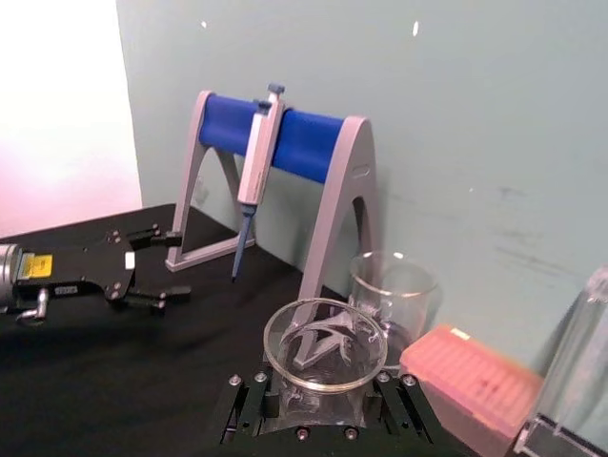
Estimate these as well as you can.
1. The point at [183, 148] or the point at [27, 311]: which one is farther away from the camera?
The point at [183, 148]
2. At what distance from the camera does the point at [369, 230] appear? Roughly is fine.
17 inches
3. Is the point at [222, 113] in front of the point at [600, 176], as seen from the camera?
No
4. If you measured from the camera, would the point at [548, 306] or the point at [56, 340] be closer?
The point at [548, 306]
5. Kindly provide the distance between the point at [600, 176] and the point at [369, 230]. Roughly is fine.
9 inches
